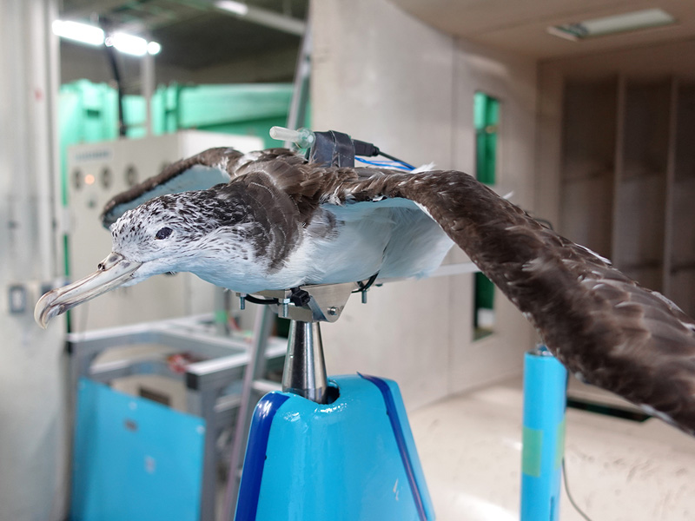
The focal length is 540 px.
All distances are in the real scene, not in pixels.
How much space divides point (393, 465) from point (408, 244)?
252mm

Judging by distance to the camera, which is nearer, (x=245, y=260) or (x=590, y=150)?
(x=245, y=260)

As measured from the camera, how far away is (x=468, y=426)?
158 cm

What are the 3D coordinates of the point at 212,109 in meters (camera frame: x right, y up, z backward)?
(-1.13, 1.26, -4.48)

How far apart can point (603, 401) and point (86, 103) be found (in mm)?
4552

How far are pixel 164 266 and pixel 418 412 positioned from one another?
135 cm

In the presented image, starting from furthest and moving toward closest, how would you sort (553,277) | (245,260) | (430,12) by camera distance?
1. (430,12)
2. (245,260)
3. (553,277)

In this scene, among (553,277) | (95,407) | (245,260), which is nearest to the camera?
(553,277)

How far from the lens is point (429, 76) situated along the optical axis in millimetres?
1616

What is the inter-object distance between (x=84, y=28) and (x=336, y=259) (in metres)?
3.90

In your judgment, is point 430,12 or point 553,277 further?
point 430,12

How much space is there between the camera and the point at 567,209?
7.80 feet

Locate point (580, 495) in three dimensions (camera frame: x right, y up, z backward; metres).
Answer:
(0.53, -0.53, -1.22)

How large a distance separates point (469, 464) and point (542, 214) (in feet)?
4.03

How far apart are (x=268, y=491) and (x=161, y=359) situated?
5.90ft

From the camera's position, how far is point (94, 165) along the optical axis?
2.61m

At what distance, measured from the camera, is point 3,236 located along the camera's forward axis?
5.24 feet

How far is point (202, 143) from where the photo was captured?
7.77 feet

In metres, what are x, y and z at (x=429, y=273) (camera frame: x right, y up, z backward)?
(0.11, -0.02, -0.72)

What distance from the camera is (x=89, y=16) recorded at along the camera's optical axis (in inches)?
138

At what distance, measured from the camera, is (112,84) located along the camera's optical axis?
4.85 metres

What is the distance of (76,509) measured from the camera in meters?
1.84

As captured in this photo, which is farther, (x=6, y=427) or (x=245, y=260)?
(x=6, y=427)
